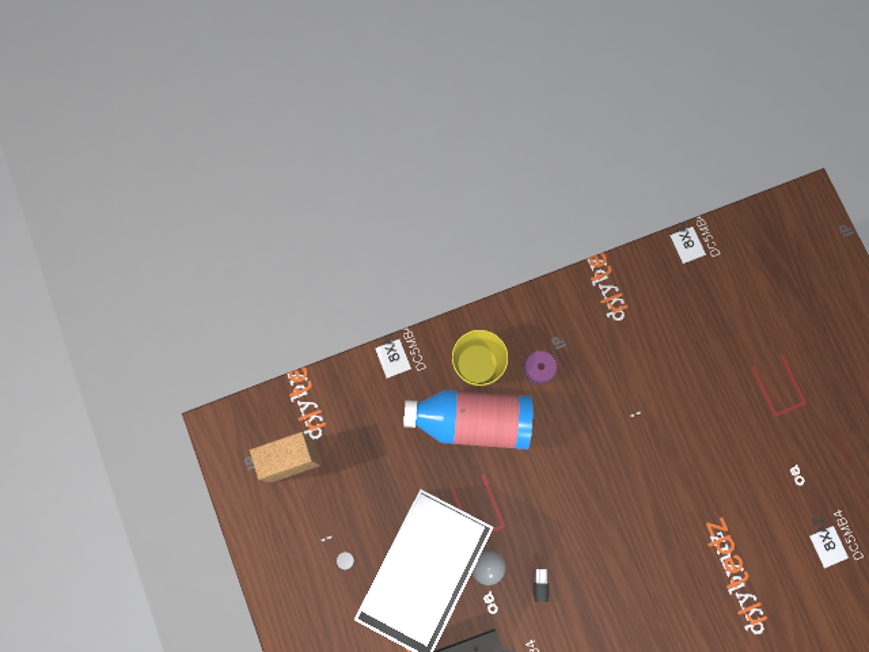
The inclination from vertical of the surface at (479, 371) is 90°.
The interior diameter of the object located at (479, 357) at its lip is 60 mm.
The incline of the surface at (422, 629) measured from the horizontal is 0°.
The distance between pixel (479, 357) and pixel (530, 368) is 60 mm.
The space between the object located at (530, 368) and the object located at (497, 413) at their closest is 20 mm.
